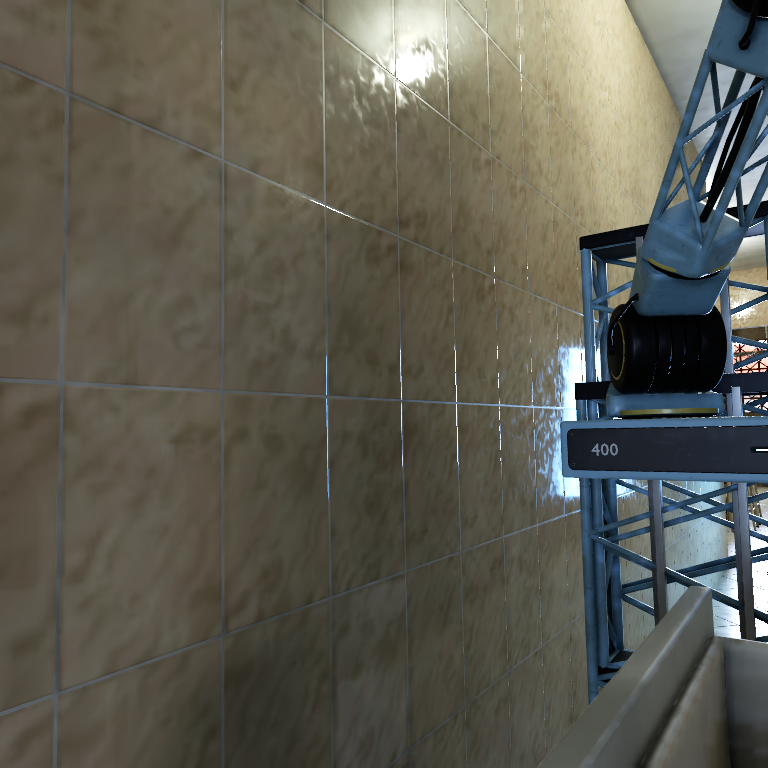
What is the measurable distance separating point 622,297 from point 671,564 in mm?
1288

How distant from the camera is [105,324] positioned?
0.66 metres

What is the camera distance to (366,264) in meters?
1.05

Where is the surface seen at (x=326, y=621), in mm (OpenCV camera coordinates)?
(-85, 350, 919)

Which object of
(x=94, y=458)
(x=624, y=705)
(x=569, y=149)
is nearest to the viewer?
(x=624, y=705)

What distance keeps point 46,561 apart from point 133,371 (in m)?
0.21

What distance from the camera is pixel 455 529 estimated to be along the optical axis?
1245 millimetres

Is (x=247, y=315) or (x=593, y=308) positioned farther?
(x=593, y=308)

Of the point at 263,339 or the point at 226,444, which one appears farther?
the point at 263,339

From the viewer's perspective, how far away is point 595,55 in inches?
90.39

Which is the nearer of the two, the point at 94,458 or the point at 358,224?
the point at 94,458

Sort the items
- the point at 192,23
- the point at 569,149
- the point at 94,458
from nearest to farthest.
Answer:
1. the point at 94,458
2. the point at 192,23
3. the point at 569,149

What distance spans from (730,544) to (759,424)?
5.13m

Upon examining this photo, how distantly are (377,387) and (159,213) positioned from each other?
0.46 m

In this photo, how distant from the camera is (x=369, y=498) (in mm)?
1020

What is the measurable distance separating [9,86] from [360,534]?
73.3cm

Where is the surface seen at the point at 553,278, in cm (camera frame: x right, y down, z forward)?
(48.7, -30.3, 179.0)

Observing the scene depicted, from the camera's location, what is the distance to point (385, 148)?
112.0 cm

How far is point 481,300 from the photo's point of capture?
140.2cm

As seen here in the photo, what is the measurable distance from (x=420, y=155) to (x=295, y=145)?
14.55 inches

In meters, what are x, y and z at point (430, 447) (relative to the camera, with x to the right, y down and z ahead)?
(0.088, 0.121, 1.185)

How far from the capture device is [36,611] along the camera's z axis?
1.931 ft

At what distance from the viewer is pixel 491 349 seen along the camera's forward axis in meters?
1.43
